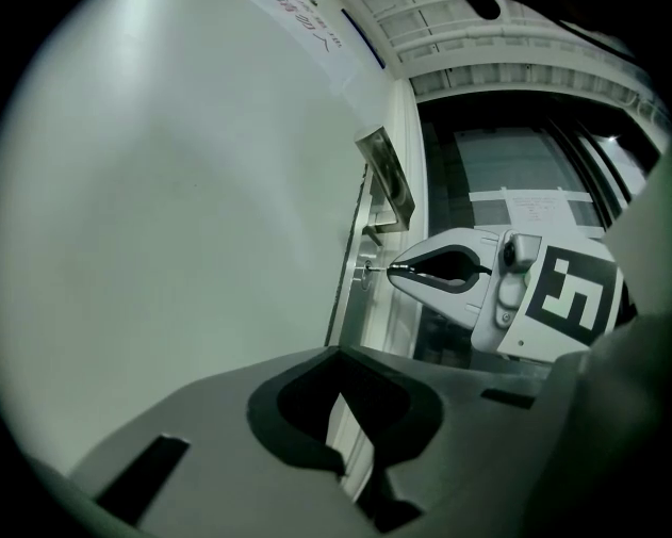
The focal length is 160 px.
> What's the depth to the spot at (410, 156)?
33.9 cm
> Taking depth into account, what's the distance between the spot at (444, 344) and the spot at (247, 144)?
62.4 cm
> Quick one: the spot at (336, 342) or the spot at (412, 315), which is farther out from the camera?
The spot at (412, 315)
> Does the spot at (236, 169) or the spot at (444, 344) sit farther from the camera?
The spot at (444, 344)
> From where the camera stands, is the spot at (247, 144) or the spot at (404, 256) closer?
The spot at (247, 144)
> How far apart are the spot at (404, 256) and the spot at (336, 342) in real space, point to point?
12.1 cm
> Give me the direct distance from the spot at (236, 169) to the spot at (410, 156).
42.2 cm
